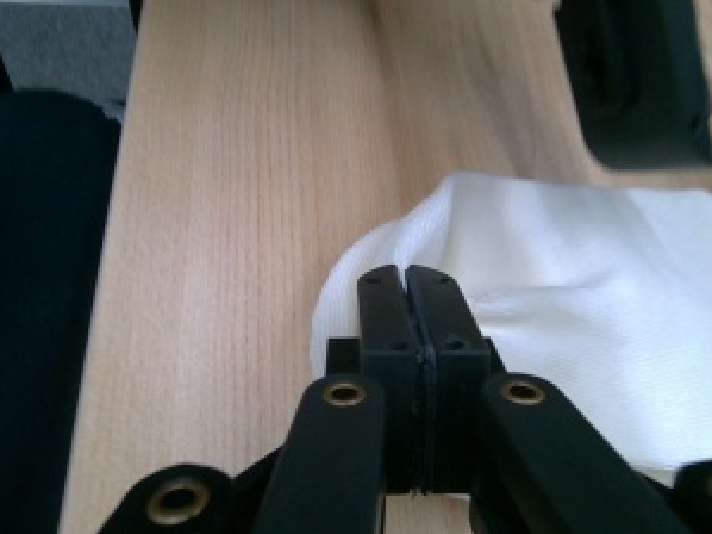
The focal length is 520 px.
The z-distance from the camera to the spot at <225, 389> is 125 mm.
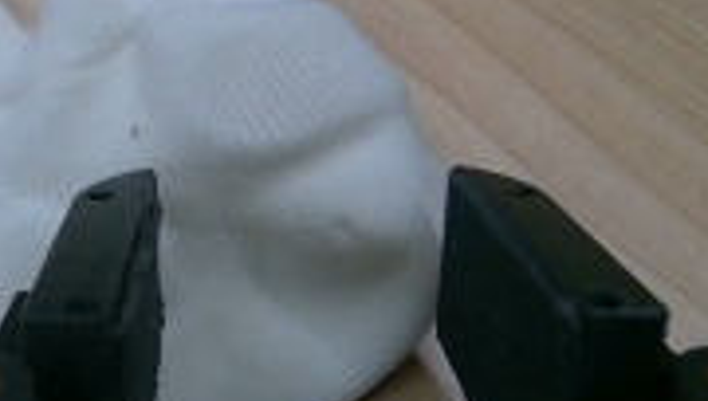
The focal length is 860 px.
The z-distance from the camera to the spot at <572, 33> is 149 mm.
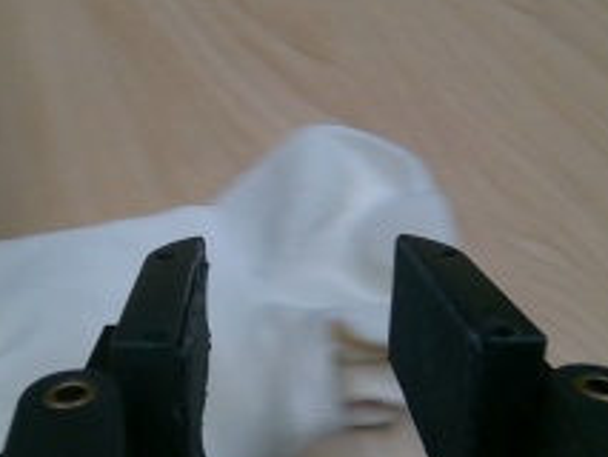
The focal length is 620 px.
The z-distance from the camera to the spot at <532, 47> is 262 mm.
